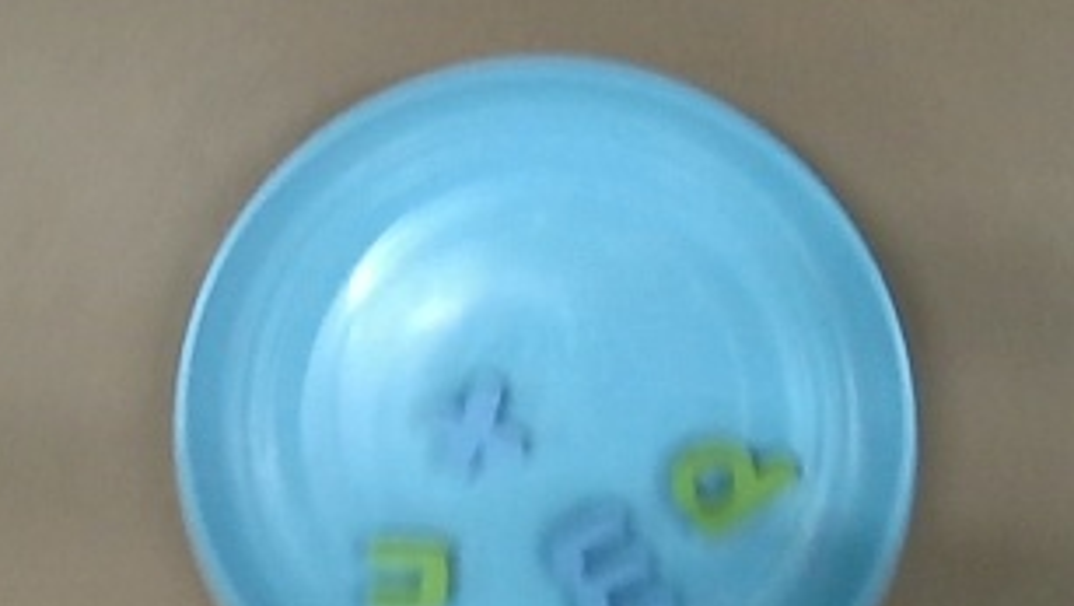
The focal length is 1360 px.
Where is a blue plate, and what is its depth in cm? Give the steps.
Position in the image: (540, 418)
Opposite edges: (176, 430), (911, 430)
Size in the image = 911 - 176 = 735 px
True size: about 19.8 cm
Depth = focal length * true size / size in the image = 1360 * 19.8 / 735 = 36.6 cm
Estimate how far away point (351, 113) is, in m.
0.37
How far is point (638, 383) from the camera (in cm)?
38.5
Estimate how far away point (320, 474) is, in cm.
39.5
